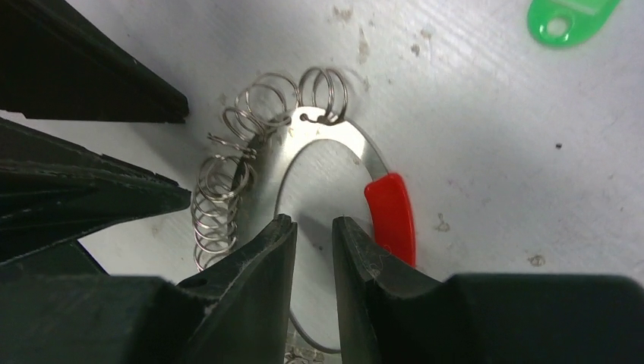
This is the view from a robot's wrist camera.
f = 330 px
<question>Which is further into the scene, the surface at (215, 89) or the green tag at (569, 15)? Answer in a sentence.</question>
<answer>Measured from the camera, the farther of the surface at (215, 89) and the green tag at (569, 15) is the surface at (215, 89).</answer>
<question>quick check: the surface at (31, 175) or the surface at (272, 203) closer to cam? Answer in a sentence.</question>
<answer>Of the surface at (31, 175) and the surface at (272, 203), nearest the camera position is the surface at (31, 175).</answer>
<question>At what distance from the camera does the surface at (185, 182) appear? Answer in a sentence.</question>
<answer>As far as I can tell, the surface at (185, 182) is 179mm from the camera.</answer>
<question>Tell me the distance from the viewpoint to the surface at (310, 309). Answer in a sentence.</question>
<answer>Looking through the camera, the surface at (310, 309) is about 168mm away.</answer>
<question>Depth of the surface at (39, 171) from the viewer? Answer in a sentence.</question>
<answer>In camera coordinates, the surface at (39, 171) has a depth of 96mm.</answer>
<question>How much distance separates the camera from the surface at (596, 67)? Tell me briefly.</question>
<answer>The depth of the surface at (596, 67) is 108mm.</answer>
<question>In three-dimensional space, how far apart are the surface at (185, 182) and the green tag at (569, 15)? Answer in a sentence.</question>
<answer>The estimated distance from the green tag at (569, 15) to the surface at (185, 182) is 179mm.</answer>
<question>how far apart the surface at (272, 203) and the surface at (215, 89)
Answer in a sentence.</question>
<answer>The surface at (272, 203) and the surface at (215, 89) sit about 62mm from each other.</answer>
